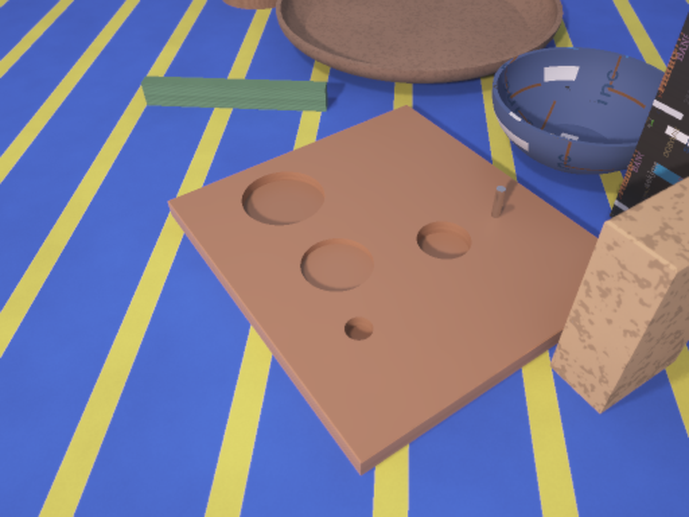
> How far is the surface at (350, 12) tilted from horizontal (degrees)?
0
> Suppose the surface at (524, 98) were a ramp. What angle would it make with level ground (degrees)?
48
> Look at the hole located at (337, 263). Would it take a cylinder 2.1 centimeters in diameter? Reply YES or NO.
YES
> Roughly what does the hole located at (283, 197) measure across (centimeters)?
4.1
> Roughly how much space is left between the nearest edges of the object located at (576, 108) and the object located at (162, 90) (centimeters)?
9.7
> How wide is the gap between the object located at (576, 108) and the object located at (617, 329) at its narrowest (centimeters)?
7.0
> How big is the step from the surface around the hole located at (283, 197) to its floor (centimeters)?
0.5
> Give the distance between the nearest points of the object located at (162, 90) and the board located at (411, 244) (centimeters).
3.4
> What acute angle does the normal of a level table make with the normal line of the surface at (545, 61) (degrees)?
79
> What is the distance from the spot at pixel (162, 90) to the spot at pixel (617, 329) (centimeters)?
29.2
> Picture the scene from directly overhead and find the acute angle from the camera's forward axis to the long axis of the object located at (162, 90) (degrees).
83
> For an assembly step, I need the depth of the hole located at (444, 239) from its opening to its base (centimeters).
0.7
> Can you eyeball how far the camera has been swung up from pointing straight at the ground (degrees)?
44
